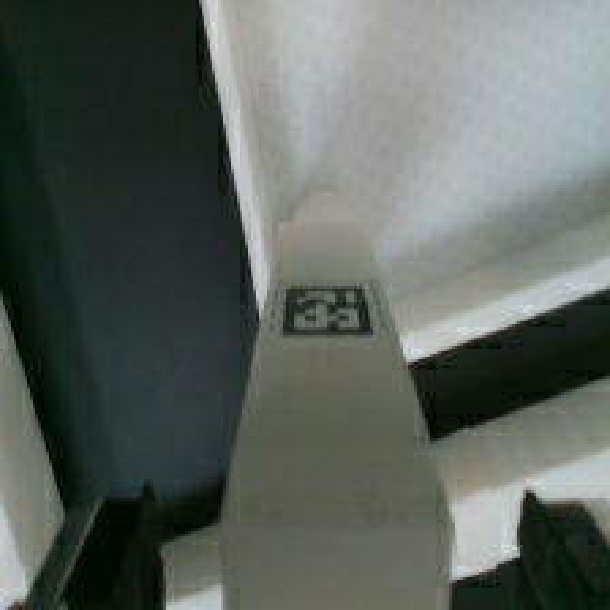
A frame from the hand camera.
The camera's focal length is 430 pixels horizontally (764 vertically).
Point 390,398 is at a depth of 7.8 cm.
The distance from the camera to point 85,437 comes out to 21.2 cm.
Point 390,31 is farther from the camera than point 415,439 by 10.1 cm.
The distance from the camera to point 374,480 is 6.3 cm.
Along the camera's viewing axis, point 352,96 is 17.5 cm out.
